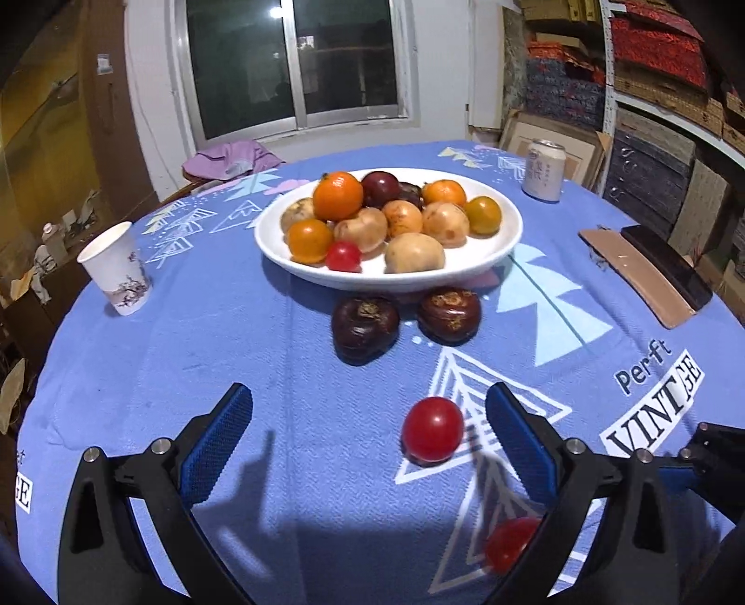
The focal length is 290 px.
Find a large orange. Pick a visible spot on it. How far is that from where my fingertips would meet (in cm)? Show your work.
Where the fingertips would meet: pixel (367, 381), depth: about 13.1 cm
Large orange: pixel (337, 196), depth: about 22.1 cm
Ahead = object depth - fingertip depth = 22.1 - 13.1 = 9.0 cm
Right of the fingertips: about -2.4 cm
Down from the fingertips: about -12.5 cm
Straight-line distance = sqrt(ahead^2 + right^2 + down^2) = sqrt(9.0^2 + (-2.4)^2 + (-12.5)^2) = 15.6 cm
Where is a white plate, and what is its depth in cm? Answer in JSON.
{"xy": [394, 282], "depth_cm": 17.4}
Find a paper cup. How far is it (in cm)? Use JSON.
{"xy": [122, 280], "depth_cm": 21.0}
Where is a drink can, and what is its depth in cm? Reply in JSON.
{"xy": [547, 156], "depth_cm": 30.5}
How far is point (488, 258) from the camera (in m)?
0.180
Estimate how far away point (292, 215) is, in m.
0.246
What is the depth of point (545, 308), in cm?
19.4
